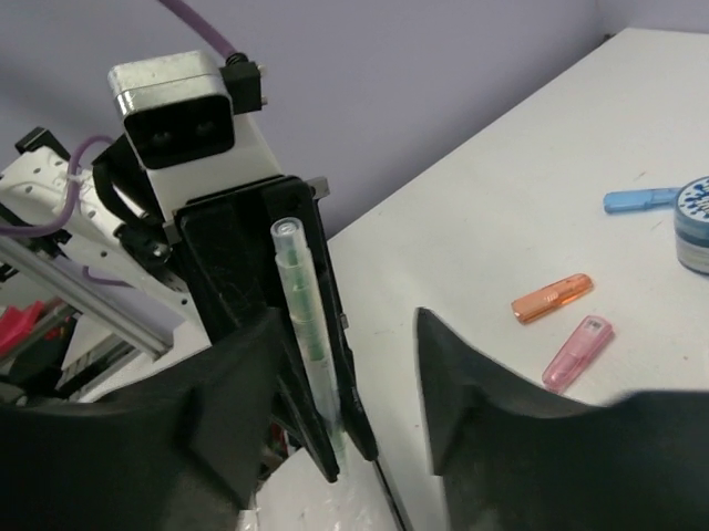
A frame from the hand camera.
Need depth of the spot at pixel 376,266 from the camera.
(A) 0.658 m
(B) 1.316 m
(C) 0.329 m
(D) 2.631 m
A
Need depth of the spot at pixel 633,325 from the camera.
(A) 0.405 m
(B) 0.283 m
A
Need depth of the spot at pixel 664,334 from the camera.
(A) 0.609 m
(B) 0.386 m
B
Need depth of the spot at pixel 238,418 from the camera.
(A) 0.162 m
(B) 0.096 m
B
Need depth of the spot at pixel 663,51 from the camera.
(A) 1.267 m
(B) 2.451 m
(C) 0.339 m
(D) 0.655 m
D
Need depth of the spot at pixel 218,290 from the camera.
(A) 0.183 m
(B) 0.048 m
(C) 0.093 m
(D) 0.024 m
A
